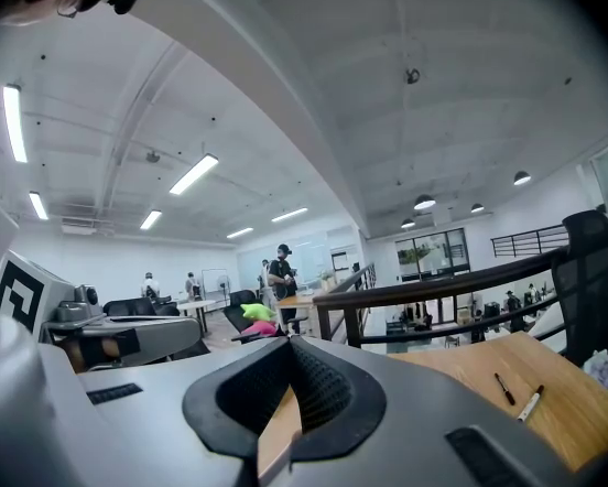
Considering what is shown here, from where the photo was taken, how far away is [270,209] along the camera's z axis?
19.572 feet

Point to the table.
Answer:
(518, 411)

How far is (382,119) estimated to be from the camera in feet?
8.567

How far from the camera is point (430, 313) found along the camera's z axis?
6204 mm

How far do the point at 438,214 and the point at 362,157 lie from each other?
4.041 m

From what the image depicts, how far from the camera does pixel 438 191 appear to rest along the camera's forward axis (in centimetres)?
539.9

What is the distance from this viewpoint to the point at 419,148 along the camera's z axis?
3.340 meters

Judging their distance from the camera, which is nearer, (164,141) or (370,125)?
(164,141)

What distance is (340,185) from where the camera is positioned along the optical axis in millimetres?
2165

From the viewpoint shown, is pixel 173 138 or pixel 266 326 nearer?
pixel 266 326

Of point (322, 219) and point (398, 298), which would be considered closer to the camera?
point (398, 298)

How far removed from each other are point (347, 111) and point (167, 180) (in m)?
4.040

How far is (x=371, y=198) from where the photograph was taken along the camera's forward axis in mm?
5768

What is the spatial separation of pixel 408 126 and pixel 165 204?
6393mm

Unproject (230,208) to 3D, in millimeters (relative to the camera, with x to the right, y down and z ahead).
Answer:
(-2477, -1205, 5324)

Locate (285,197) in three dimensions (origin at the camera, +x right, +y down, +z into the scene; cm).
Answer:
(-59.0, -151.1, 538.4)

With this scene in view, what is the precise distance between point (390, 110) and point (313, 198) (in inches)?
143.83

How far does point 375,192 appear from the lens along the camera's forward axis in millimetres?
5330
